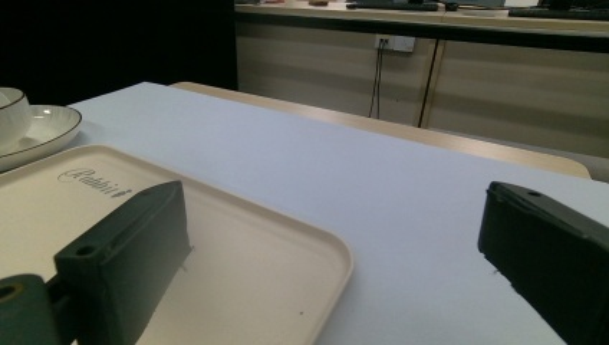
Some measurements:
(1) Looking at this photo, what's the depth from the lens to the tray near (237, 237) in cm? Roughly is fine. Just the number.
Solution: 27
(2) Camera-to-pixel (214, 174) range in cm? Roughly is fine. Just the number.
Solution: 36
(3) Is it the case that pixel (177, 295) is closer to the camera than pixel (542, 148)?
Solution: yes
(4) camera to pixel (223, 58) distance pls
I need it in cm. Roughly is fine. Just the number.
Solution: 141
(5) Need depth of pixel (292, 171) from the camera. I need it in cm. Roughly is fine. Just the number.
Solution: 36
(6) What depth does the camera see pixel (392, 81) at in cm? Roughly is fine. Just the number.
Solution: 142
